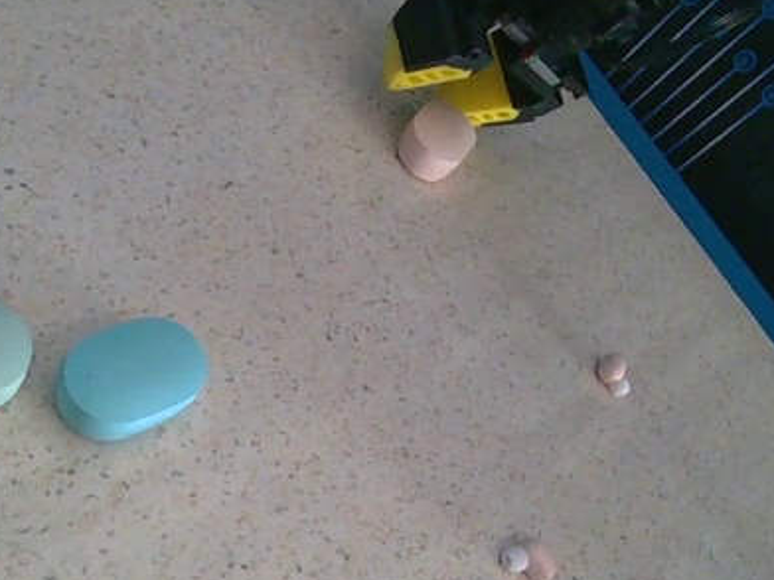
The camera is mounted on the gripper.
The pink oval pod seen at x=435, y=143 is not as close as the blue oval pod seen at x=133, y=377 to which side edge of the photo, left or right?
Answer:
left
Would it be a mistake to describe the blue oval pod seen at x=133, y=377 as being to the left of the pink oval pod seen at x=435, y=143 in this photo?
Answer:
no
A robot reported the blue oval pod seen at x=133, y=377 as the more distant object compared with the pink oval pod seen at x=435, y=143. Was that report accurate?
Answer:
no
